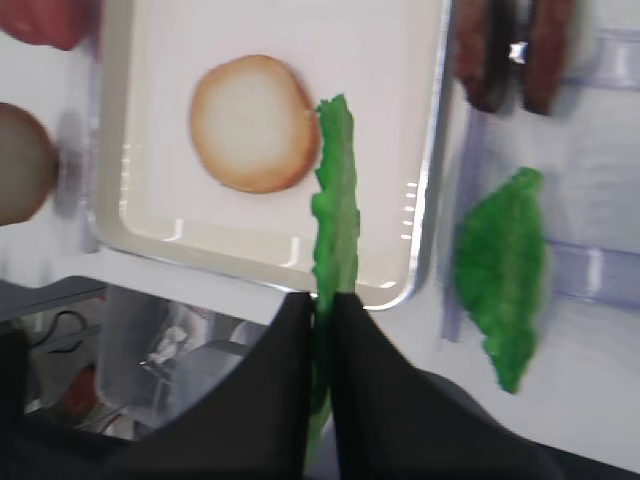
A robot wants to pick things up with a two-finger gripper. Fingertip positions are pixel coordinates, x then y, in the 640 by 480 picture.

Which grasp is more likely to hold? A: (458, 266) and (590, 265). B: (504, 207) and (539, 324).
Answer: A

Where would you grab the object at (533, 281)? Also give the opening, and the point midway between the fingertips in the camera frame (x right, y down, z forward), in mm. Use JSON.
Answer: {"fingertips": [[444, 298], [589, 325]], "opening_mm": 68, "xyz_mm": [97, 44, 248]}

